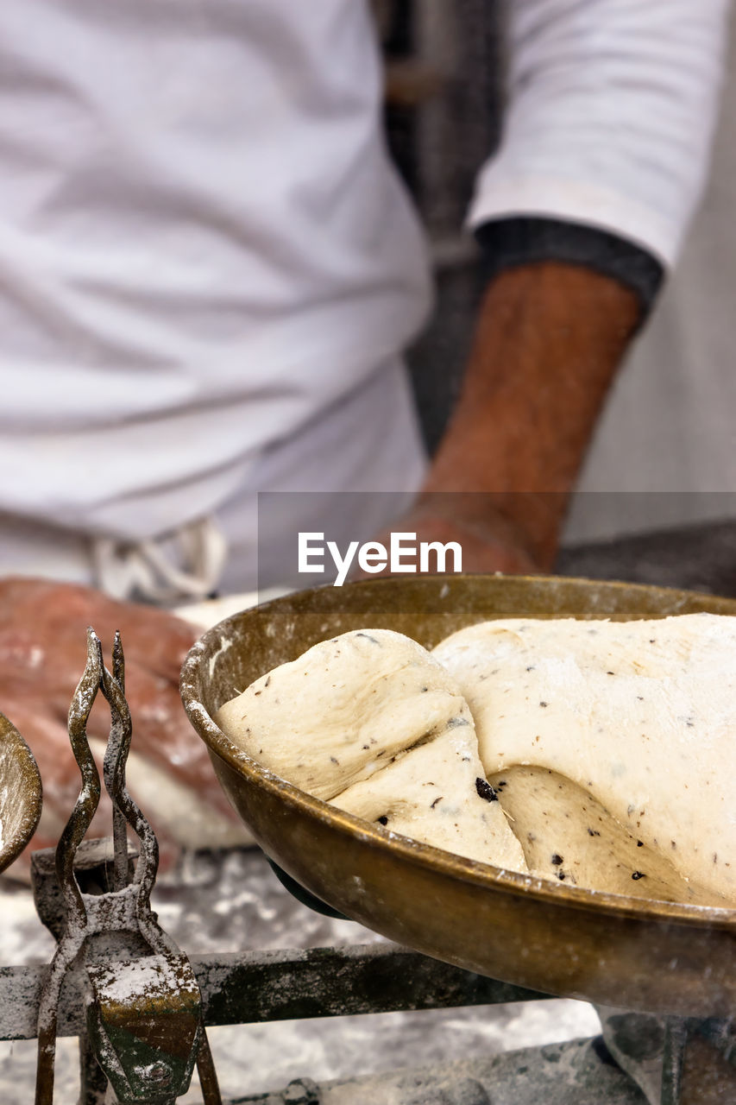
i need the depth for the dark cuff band About 39.8 inches.
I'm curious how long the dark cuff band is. About 5.0 inches, I think.
